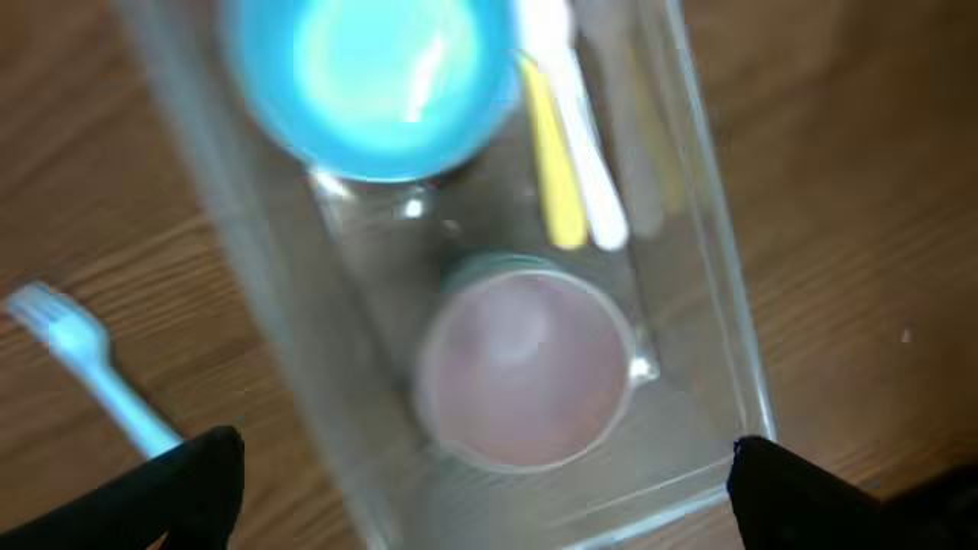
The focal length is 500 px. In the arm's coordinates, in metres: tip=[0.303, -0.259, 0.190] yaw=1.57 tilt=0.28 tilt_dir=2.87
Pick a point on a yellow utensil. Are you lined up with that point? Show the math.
Yellow utensil: at (553, 168)
Where the gripper would land: (470, 329)
Offset right in the image ≈ 0.051 m
Offset up in the image ≈ 0.059 m
Image right, in the arm's axes = (cos(yaw), sin(yaw)) = (cos(1.57), sin(1.57)) = (0.001, 1.000)
Image up, in the arm's axes = (-sin(yaw), cos(yaw)) = (-1.000, 0.001)
Move = offset right × image right + offset up × image up = 0.051 × (0.001, 1.000) + 0.059 × (-1.000, 0.001) = (-0.059, 0.051) m
Goal = tip + move = (0.303, -0.259) + (-0.059, 0.051) = (0.244, -0.208) m
Distance to move = √((-0.059)² + 0.051²) = 0.078 m
Lined up (within 0.02 m)? 0.078 ≥ 0.02, so no
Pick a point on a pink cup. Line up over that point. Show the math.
Pink cup: at (518, 367)
Where the gripper would land: (470, 329)
Offset right in the image ≈ 0.018 m
Offset up in the image ≈ -0.016 m
Image right, in the arm's axes = (cos(yaw), sin(yaw)) = (cos(1.57), sin(1.57)) = (0.001, 1.000)
Image up, in the arm's axes = (-sin(yaw), cos(yaw)) = (-1.000, 0.001)
Move = offset right × image right + offset up × image up = 0.018 × (0.001, 1.000) + (-0.016) × (-1.000, 0.001) = (0.016, 0.018) m
Goal = tip + move = (0.303, -0.259) + (0.016, 0.018) = (0.319, -0.241) m
Distance to move = √(0.016² + 0.018²) = 0.024 m
Already lined up (within 0.02 m)? 0.024 ≥ 0.02, so no
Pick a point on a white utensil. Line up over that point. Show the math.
White utensil: at (598, 168)
Where the gripper would land: (470, 329)
Offset right in the image ≈ 0.076 m
Offset up in the image ≈ 0.059 m
Image right, in the arm's axes = (cos(yaw), sin(yaw)) = (cos(1.57), sin(1.57)) = (0.001, 1.000)
Image up, in the arm's axes = (-sin(yaw), cos(yaw)) = (-1.000, 0.001)
Move = offset right × image right + offset up × image up = 0.076 × (0.001, 1.000) + 0.059 × (-1.000, 0.001) = (-0.059, 0.076) m
Goal = tip + move = (0.303, -0.259) + (-0.059, 0.076) = (0.244, -0.183) m
Distance to move = √((-0.059)² + 0.076²) = 0.096 m
Already lined up (within 0.02 m)? 0.096 ≥ 0.02, so no
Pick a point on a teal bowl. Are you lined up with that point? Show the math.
Teal bowl: at (373, 77)
Where the gripper would land: (470, 329)
Offset right in the image ≈ -0.046 m
Offset up in the image ≈ 0.105 m
Image right, in the arm's axes = (cos(yaw), sin(yaw)) = (cos(1.57), sin(1.57)) = (0.001, 1.000)
Image up, in the arm's axes = (-sin(yaw), cos(yaw)) = (-1.000, 0.001)
Move = offset right × image right + offset up × image up = -0.046 × (0.001, 1.000) + 0.105 × (-1.000, 0.001) = (-0.105, -0.046) m
Goal = tip + move = (0.303, -0.259) + (-0.105, -0.046) = (0.198, -0.305) m
Distance to move = √((-0.105)² + (-0.046)²) = 0.115 m
Lined up (within 0.02 m)? 0.115 ≥ 0.02, so no
